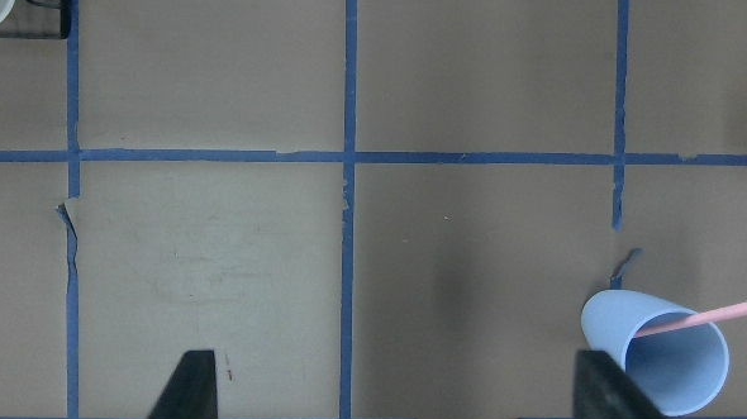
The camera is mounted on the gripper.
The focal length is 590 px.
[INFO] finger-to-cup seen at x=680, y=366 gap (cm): 41
